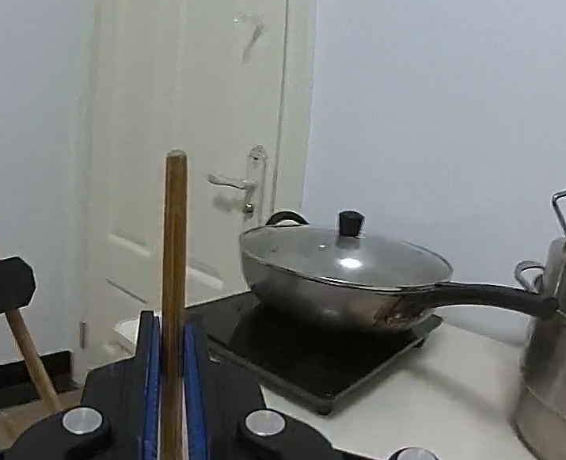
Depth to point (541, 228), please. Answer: 74.6cm.
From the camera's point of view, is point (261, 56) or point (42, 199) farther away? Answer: Point (42, 199).
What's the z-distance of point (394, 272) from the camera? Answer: 65.5cm.
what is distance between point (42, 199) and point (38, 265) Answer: 24.6cm.
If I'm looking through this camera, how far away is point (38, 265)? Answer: 161.0cm.
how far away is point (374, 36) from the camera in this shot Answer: 89.9cm.
